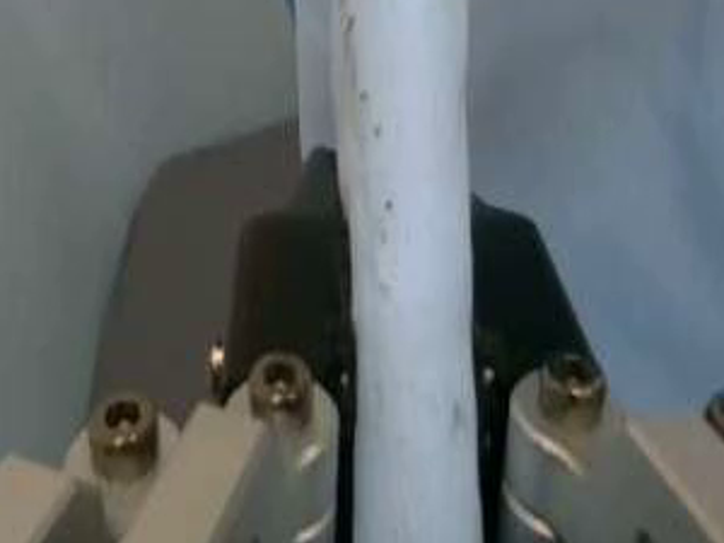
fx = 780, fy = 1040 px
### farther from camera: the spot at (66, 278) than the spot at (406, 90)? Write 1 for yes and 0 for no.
1

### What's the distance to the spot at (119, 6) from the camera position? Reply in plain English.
The spot at (119, 6) has a depth from the camera of 0.729 m.

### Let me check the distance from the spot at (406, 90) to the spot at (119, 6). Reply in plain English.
In the real scene, the spot at (406, 90) and the spot at (119, 6) are separated by 0.686 m, point to point.

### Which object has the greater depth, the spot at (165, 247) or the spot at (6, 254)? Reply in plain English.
Between the spot at (165, 247) and the spot at (6, 254), the more distant from the lens is the spot at (165, 247).

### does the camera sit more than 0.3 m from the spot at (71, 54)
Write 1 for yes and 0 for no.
1

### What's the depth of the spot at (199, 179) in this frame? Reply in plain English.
Looking through the camera, the spot at (199, 179) is about 0.821 m away.

